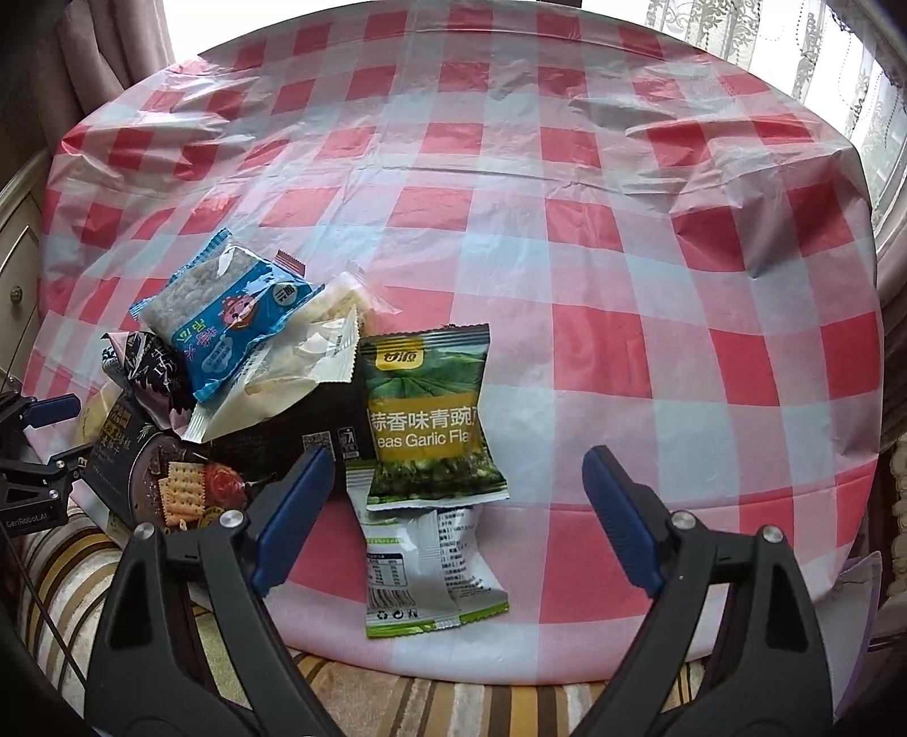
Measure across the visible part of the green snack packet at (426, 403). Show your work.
Actual size ~ 6.8 cm
Edge pixels: (418, 333), (438, 507)
Size in pixels = sqrt((438 - 418)**2 + (507 - 333)**2) = 175 px
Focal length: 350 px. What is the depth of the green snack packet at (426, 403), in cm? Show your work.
Distance = focal length * actual size / size in pixels = 350 * 6.8 / 175 = 13.6 cm
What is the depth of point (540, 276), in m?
0.204
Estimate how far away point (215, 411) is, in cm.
11.8
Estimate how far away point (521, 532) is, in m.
0.132
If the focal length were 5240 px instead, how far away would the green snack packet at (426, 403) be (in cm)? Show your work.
Distance = focal length * actual size / size in pixels = 5240 * 6.8 / 175 = 203.6 cm
